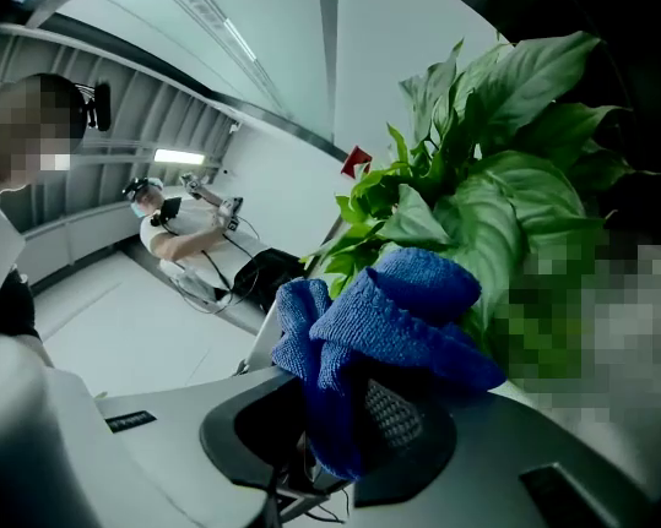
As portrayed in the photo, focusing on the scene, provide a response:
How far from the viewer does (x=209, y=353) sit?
2.05 meters

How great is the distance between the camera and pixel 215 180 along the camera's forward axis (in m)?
3.99

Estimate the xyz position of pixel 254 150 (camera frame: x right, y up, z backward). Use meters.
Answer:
(-1.695, 2.557, -3.659)

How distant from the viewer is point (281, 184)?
153.00 inches

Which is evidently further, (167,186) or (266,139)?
(266,139)

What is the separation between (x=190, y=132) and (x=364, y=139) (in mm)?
3439

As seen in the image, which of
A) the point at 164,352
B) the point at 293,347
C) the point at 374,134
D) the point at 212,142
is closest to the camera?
the point at 293,347

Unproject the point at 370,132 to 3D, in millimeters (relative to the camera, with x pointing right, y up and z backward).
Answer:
(241, 791, -982)

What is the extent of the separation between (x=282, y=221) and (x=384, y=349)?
4393mm

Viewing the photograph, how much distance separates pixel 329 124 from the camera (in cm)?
125.3

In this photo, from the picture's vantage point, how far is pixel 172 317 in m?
2.09

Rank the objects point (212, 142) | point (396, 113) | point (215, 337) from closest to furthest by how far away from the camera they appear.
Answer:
point (396, 113), point (215, 337), point (212, 142)

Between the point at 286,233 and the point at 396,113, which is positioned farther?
the point at 286,233

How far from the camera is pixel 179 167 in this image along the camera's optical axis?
2793 mm

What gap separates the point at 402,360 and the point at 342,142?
1926 millimetres

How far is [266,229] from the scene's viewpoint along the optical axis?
14.151 feet

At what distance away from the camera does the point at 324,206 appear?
398.0 centimetres

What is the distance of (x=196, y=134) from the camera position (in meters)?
2.68

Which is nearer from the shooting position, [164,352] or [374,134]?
[374,134]

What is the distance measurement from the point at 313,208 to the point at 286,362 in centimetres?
414.8

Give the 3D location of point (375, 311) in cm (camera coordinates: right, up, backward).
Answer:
(2.0, -2.1, -7.8)

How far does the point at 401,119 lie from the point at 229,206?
0.85 m

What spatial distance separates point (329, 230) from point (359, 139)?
2.97 metres
